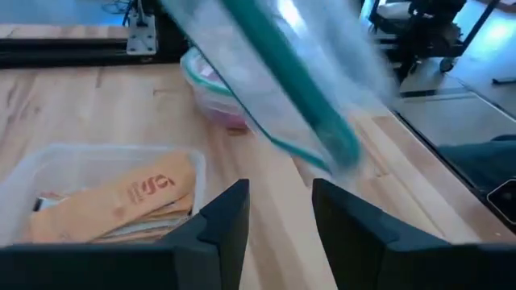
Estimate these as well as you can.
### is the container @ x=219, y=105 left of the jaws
yes

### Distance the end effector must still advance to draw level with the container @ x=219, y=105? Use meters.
about 0.247 meters

